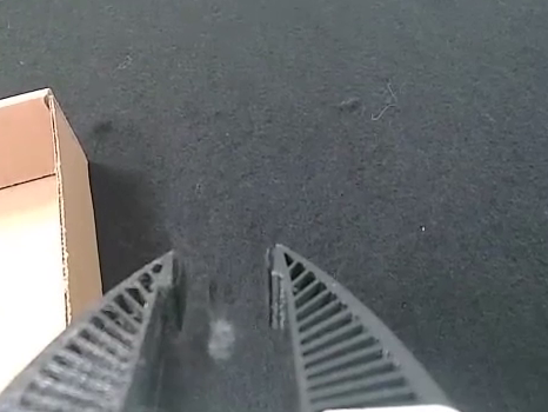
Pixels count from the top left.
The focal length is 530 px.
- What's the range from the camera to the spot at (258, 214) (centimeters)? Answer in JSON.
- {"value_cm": 23.9}
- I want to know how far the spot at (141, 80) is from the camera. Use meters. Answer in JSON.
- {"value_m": 0.295}
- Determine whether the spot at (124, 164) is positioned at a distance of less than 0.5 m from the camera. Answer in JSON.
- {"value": true}
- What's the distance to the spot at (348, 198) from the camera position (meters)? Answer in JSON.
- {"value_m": 0.239}
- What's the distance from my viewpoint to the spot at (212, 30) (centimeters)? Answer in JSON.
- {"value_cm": 31.2}
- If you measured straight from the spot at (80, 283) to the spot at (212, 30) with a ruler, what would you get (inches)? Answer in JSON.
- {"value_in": 7.5}
